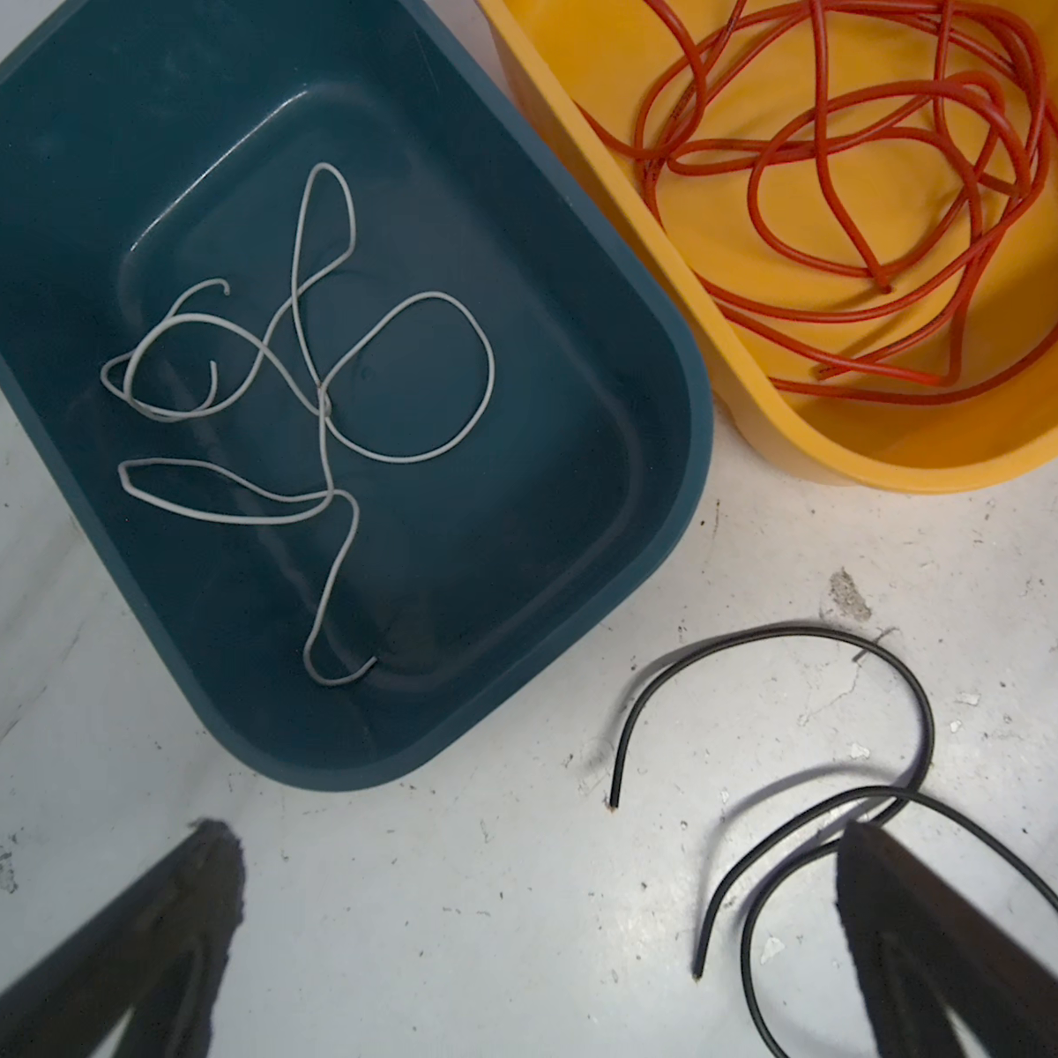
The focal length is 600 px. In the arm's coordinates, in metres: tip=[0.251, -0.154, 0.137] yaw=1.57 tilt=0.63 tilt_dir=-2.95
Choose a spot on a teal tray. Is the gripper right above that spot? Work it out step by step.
Teal tray: pixel (33, 274)
Spot straight below the gripper: (586, 727)
Offset right in the image: about -0.187 m
Offset up in the image: about 0.149 m
Image right, in the arm's axes = (cos(yaw), sin(yaw)) = (cos(1.57), sin(1.57)) = (0.001, 1.000)
Image up, in the arm's axes = (-sin(yaw), cos(yaw)) = (-1.000, 0.001)
Move = offset right * image right + offset up * image up = -0.187 * (0.001, 1.000) + 0.149 * (-1.000, 0.001) = (-0.149, -0.187) m
Target = tip + move = (0.251, -0.154) + (-0.149, -0.187) = (0.102, -0.341) m
Length of the move = sqrt((-0.149)^2 + (-0.187)^2) = 0.239 m
Lined up (within 0.02 m)? 0.239 >= 0.02, so no
